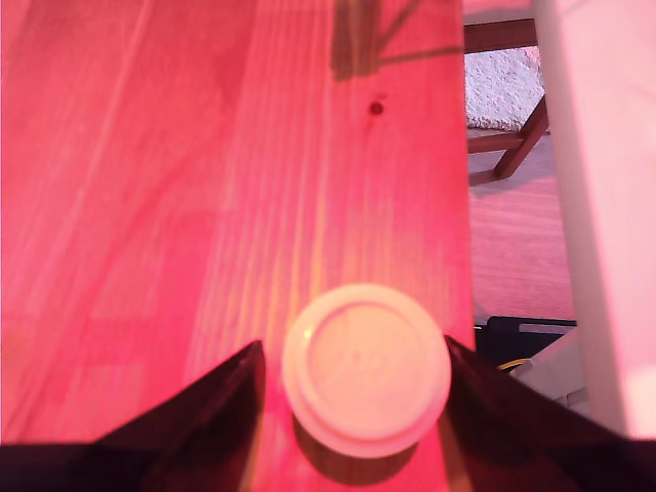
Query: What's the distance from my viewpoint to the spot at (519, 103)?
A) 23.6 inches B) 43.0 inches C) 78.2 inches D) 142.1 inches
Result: B
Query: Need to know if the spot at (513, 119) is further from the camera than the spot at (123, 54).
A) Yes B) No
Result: A
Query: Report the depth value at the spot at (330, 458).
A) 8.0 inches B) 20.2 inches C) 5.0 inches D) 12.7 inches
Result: C
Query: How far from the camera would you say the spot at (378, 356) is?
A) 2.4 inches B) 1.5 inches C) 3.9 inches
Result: C
